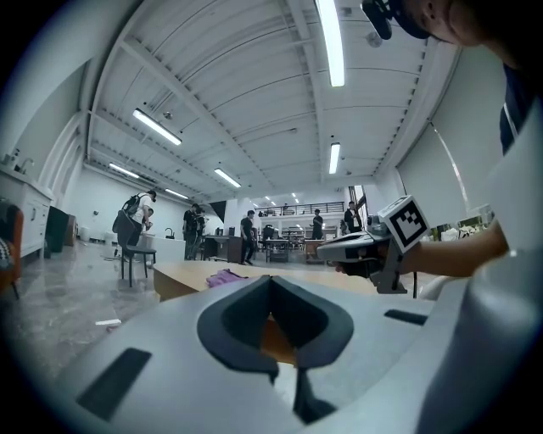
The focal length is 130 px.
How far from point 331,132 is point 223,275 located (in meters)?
3.123

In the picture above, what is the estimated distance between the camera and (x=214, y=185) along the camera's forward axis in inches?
184.41

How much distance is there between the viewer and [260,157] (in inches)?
130.24

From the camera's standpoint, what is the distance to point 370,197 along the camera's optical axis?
4.300 m

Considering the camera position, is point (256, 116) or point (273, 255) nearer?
point (256, 116)

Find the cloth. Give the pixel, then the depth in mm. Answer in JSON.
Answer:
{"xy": [226, 275], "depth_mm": 422}

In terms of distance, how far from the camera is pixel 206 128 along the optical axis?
7.429 feet

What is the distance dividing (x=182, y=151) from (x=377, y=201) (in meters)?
6.360

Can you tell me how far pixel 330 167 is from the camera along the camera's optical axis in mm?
3018

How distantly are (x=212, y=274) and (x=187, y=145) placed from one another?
3.486 m

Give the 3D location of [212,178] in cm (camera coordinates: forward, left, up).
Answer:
(442.0, 211.8, 134.1)

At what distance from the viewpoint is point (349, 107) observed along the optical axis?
65.33 inches

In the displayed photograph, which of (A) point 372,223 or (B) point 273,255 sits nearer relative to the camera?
(A) point 372,223

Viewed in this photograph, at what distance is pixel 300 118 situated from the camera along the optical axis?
2.076m

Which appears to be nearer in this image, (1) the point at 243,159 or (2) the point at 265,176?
(1) the point at 243,159

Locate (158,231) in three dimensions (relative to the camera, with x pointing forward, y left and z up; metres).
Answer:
(3.930, 4.220, -0.656)

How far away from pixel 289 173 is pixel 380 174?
118.96 inches

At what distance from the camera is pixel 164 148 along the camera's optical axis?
8.687ft
